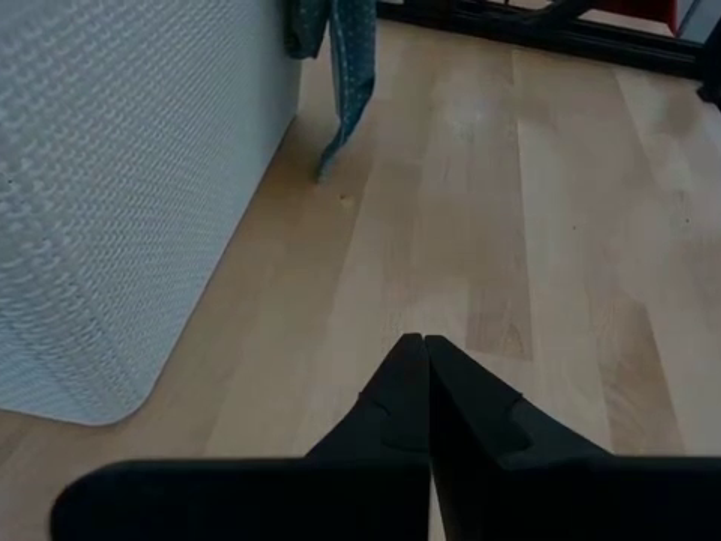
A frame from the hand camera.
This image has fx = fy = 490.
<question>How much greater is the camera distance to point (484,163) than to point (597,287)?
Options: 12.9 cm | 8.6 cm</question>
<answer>8.6 cm</answer>
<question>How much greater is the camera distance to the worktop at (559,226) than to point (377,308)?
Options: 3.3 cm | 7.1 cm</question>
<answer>7.1 cm</answer>
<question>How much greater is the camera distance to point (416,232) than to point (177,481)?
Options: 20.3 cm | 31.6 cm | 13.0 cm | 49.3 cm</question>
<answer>31.6 cm</answer>
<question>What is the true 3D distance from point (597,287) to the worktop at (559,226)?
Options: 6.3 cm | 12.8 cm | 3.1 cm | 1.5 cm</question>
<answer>6.3 cm</answer>
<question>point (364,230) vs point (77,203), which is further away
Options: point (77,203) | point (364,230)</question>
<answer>point (364,230)</answer>
